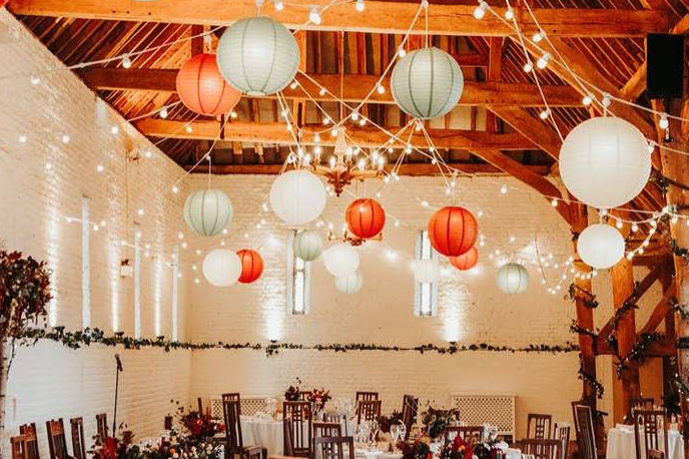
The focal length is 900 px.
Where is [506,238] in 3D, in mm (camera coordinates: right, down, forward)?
(2667, 140, 14756)

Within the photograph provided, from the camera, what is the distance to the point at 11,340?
26.0 feet

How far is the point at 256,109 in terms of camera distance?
14.5 meters

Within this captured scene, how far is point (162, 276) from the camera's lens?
13.7 metres

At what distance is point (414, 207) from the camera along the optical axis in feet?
49.2

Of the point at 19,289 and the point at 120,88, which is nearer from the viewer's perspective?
the point at 19,289

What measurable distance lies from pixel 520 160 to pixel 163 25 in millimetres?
6516

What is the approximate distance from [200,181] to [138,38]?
16.3 ft

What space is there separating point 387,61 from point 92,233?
5.24m

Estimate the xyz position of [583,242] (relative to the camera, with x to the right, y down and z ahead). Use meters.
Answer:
(2.07, 0.11, 7.73)

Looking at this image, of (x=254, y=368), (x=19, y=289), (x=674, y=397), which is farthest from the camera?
(x=254, y=368)

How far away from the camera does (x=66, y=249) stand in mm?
9649

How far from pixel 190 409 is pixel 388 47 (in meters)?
6.56

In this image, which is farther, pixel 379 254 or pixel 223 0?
pixel 379 254

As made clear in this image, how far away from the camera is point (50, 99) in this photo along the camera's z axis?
9.18 m

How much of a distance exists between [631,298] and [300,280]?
5.84 metres

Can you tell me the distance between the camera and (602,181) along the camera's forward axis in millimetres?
4537

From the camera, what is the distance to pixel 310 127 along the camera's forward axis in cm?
1295

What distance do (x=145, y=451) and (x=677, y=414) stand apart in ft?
17.4

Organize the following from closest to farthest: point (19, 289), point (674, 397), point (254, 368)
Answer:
1. point (19, 289)
2. point (674, 397)
3. point (254, 368)

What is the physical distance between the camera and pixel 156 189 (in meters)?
13.4

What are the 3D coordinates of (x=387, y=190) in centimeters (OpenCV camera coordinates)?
(71, -64, 1501)
